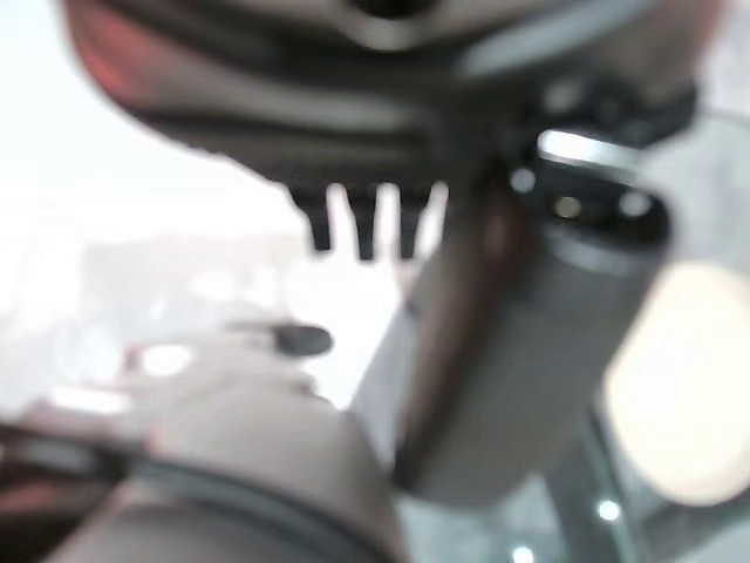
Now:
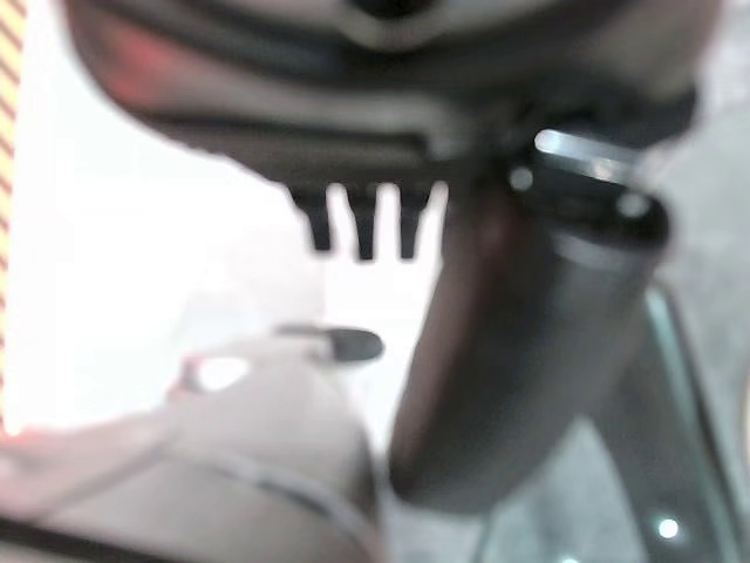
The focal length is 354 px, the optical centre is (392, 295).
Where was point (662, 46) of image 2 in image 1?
on the gripper
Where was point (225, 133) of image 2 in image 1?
on the gripper
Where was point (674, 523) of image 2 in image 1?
hidden
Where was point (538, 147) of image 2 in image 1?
on the gripper
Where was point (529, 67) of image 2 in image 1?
on the gripper
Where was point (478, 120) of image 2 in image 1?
on the gripper
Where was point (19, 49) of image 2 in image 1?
out of view
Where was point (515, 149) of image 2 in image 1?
on the gripper
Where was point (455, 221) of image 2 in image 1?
on the gripper
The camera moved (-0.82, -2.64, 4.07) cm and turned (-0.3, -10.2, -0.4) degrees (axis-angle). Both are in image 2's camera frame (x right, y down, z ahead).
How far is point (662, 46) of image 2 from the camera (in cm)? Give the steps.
Match in image 1: it moves with the camera, so can't triangulate
Depth ≈ 3.8 cm
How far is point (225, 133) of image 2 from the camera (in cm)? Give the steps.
Match in image 1: it moves with the camera, so can't triangulate
Depth ≈ 5.5 cm
